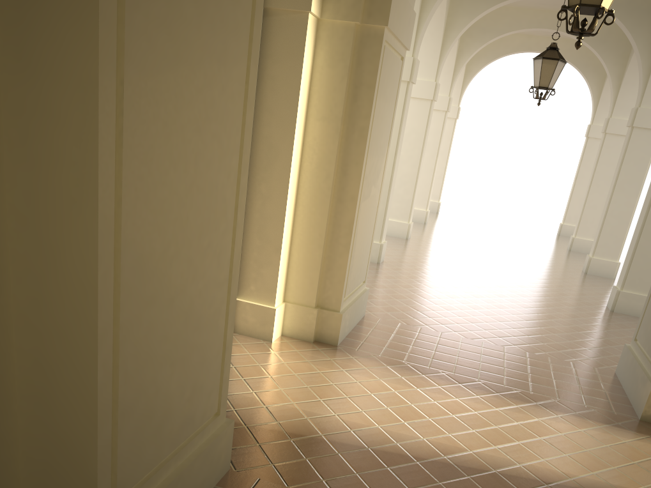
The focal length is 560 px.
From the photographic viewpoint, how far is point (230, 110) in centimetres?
322

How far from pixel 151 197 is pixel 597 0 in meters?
3.42

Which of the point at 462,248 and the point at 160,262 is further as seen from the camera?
the point at 462,248

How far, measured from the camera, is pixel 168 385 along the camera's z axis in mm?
3023

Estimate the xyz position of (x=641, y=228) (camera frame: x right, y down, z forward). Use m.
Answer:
(5.81, -0.26, 10.47)

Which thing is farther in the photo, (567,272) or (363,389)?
(567,272)

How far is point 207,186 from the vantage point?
122 inches

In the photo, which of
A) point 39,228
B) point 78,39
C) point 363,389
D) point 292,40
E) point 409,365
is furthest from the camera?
point 409,365

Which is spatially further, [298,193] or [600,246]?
[600,246]

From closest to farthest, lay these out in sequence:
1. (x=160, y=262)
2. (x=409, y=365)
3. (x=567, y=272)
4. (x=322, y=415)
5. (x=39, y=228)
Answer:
1. (x=39, y=228)
2. (x=160, y=262)
3. (x=322, y=415)
4. (x=409, y=365)
5. (x=567, y=272)

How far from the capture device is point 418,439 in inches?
191

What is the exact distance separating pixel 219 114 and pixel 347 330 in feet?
15.0

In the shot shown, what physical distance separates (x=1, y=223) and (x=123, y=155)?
0.60 m

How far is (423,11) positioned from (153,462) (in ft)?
33.3

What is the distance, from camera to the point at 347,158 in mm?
6552

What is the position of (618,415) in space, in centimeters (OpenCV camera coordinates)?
(325, 188, 598)

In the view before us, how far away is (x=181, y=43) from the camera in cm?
267

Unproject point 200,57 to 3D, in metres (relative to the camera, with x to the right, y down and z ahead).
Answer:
(-0.59, -0.88, 2.84)

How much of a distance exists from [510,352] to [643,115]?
8887 mm

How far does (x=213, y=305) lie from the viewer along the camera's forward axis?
3.41 metres

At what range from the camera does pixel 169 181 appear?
2739mm

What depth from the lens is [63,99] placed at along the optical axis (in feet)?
7.35

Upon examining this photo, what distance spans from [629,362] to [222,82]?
6200mm
